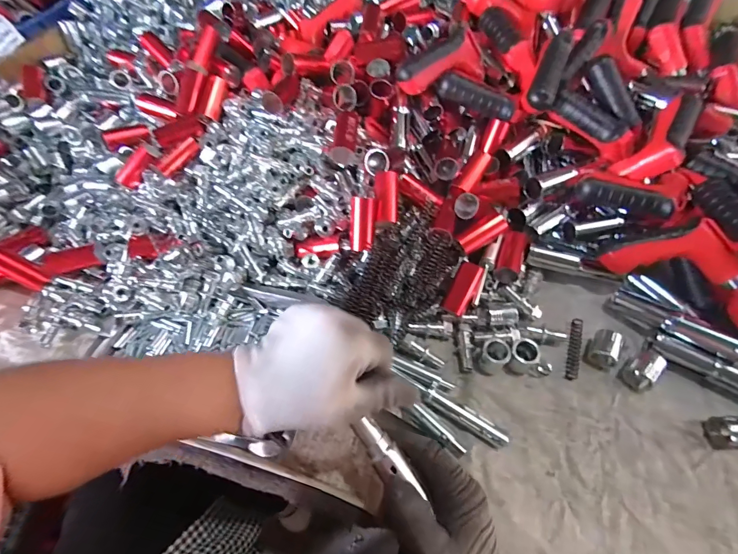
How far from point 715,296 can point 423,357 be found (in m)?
0.341

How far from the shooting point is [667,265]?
450 mm

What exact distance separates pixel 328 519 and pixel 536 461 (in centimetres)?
62.7

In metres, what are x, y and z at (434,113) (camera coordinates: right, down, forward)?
(0.089, -0.223, 0.502)

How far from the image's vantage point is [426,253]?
17.42 inches

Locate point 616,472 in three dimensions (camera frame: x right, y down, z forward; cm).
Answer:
(23.7, 18.7, 35.3)

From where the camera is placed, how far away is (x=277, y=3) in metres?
0.657

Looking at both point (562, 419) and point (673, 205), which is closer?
point (562, 419)

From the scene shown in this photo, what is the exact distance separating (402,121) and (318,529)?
83.5 cm

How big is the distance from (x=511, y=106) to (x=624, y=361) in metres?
0.335

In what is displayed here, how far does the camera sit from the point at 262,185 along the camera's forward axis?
0.446 m

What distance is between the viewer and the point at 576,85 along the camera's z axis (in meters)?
0.512

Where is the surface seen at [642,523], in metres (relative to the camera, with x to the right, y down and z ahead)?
(0.243, 0.219, 0.328)

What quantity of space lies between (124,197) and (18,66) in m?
0.344

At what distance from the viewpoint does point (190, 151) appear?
0.490 m

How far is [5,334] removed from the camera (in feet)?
1.498

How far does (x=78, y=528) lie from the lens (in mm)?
469

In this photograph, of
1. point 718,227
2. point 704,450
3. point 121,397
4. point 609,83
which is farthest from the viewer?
point 609,83

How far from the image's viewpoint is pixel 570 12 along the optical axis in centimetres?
59.2

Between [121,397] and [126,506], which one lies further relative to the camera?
[126,506]

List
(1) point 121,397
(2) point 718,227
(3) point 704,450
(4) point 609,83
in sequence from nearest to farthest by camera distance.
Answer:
1. (1) point 121,397
2. (3) point 704,450
3. (2) point 718,227
4. (4) point 609,83

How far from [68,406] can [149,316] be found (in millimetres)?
205

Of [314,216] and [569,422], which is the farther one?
[314,216]
